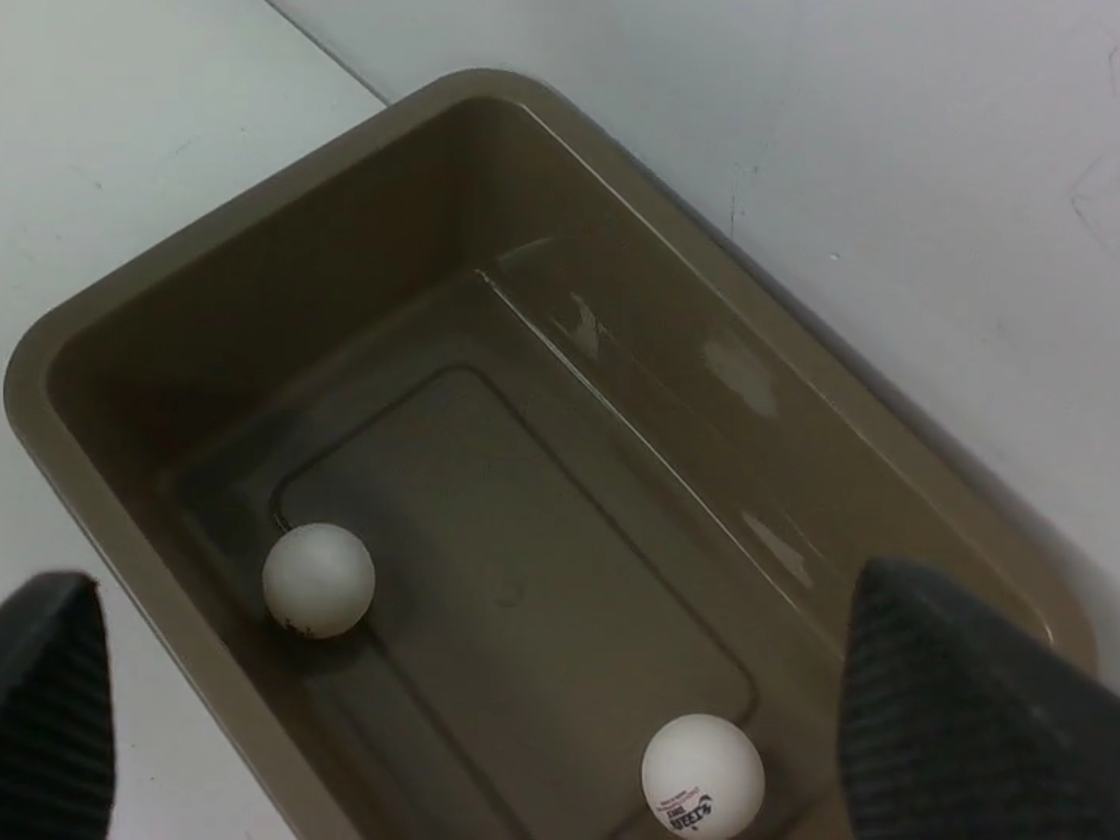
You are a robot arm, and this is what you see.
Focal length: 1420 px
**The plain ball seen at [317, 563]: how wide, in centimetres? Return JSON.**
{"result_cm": 3.9}

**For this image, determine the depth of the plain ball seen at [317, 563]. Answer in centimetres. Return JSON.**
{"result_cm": 48.8}

